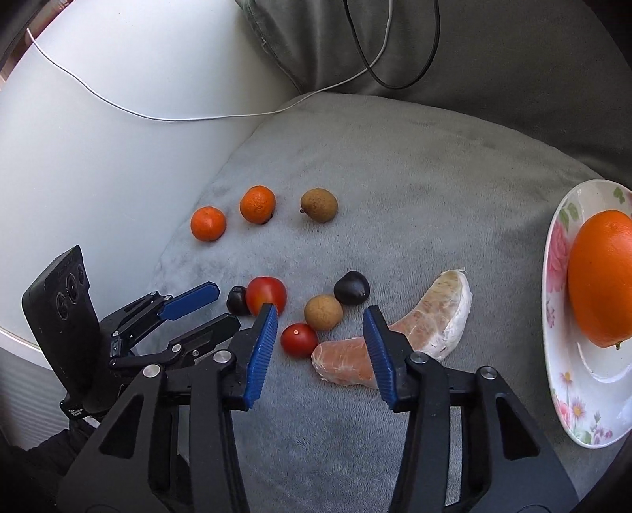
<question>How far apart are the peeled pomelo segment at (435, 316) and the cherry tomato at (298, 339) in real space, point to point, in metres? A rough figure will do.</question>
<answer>0.09 m.</answer>
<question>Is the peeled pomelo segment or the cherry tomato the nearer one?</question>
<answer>The peeled pomelo segment.</answer>
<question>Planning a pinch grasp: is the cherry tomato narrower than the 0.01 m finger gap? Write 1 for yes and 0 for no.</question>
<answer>0</answer>
